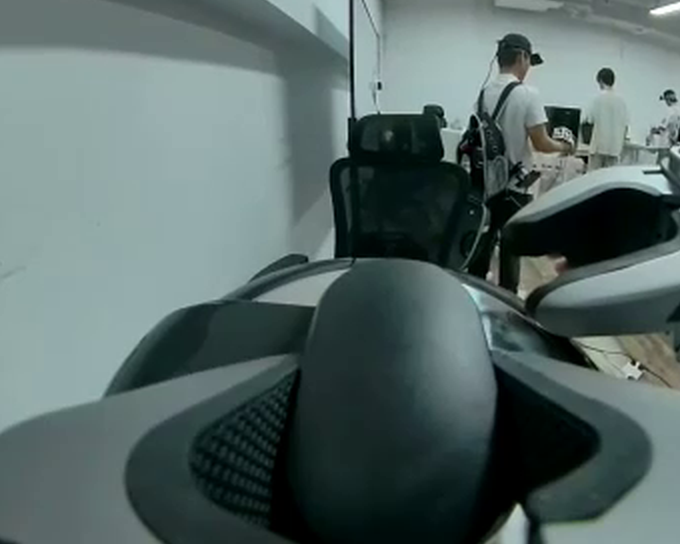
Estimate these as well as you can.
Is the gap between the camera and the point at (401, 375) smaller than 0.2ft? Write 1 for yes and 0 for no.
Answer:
0
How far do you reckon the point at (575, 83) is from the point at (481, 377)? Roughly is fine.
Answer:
17ft
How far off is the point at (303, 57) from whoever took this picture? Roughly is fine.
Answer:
4ft
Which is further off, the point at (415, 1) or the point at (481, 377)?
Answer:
The point at (415, 1)
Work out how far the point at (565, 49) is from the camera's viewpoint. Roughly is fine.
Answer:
9ft
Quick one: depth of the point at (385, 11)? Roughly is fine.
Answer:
11ft
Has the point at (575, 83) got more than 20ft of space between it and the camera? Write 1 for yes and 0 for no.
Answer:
0
